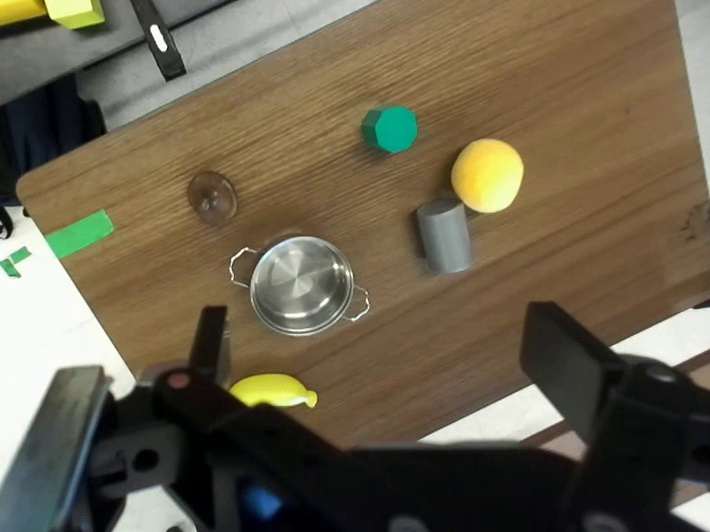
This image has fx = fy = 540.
Please tell me the depth of the green block at (390, 130) as seen from the camera.

47.0cm

open gripper how much for the metal pot at (302, 287)?

10.1cm

Quick check: width of the green block at (390, 130)?

4.8cm

